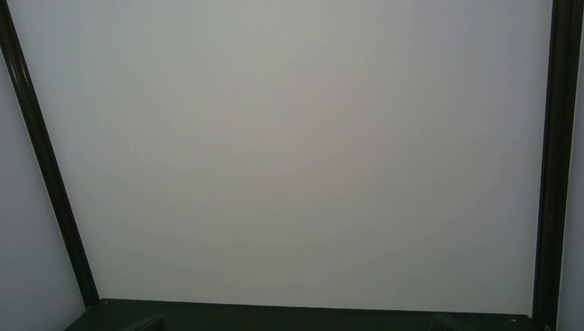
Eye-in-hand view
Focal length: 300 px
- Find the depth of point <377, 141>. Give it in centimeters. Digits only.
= 61.9
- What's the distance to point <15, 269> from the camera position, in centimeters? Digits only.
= 73.4
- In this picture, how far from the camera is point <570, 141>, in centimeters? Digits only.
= 52.6
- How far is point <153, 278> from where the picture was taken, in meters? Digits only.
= 0.841
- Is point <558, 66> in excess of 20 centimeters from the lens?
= yes
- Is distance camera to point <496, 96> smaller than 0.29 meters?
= no
